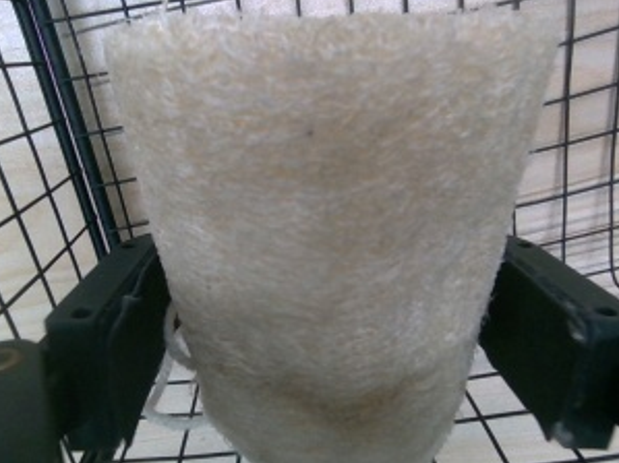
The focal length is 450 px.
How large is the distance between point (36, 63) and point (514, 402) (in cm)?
16.8

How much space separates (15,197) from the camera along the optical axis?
11.6 centimetres

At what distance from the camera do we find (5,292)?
126 mm

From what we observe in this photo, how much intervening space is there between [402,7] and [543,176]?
59 mm

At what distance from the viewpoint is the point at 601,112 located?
0.395 ft

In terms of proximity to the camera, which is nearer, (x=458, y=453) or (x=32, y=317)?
(x=32, y=317)

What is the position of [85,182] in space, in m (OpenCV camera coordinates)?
(-0.059, -0.013, 0.113)

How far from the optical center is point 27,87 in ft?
0.35

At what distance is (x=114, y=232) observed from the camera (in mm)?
118

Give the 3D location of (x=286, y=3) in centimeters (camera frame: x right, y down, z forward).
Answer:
(-0.5, -5.4, 10.5)

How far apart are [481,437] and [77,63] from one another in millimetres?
167

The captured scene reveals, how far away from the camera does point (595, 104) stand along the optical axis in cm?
12.0

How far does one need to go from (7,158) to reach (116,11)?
0.05 metres

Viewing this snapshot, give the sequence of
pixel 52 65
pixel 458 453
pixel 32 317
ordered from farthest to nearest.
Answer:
1. pixel 458 453
2. pixel 32 317
3. pixel 52 65

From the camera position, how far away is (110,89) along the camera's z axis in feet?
0.35

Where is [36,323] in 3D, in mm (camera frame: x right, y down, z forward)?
(-83, 28, 129)

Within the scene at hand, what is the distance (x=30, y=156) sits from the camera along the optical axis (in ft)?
0.37

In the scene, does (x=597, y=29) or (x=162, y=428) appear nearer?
(x=597, y=29)

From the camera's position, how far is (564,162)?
0.409 feet

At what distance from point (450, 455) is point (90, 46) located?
167 mm

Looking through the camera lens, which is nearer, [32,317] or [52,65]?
[52,65]

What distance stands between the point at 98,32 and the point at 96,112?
19 millimetres

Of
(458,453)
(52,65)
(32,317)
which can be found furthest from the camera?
(458,453)
